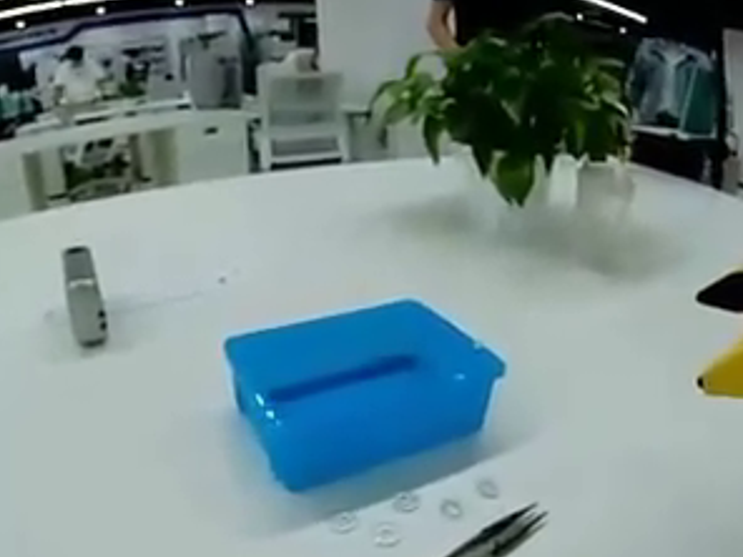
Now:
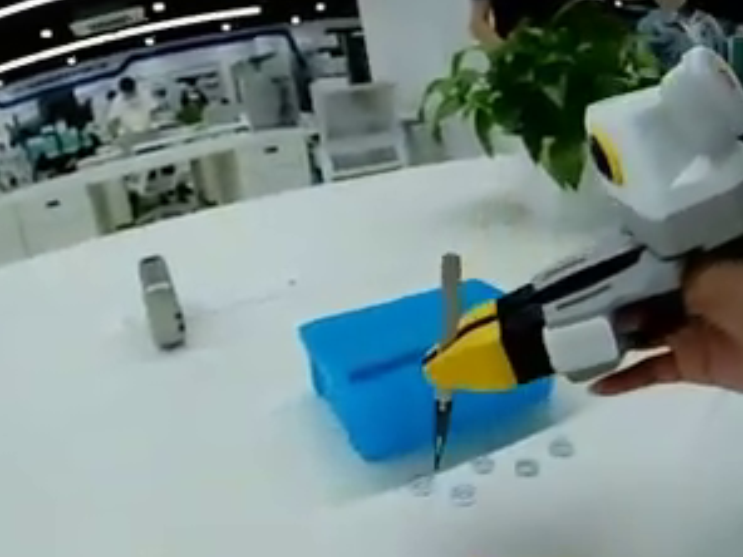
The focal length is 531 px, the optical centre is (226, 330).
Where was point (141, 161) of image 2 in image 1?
[79, 133]
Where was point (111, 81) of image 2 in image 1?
[58, 48]
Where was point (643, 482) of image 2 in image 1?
[570, 529]
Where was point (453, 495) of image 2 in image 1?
[375, 534]
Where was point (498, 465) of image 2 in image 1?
[423, 503]
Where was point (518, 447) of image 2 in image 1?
[443, 485]
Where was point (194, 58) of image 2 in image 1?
[143, 31]
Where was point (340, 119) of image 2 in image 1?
[283, 105]
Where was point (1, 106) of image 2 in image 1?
out of view
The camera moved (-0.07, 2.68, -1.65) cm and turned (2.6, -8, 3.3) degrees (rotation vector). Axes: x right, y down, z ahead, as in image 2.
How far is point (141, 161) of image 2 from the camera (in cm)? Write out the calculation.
In image 1: (79, 133)
Lens distortion: too large to triangulate
Estimated depth ≈ 302.1 cm
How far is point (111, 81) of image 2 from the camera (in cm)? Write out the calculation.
In image 1: (58, 48)
Lens distortion: too large to triangulate
Estimated depth ≈ 492.2 cm
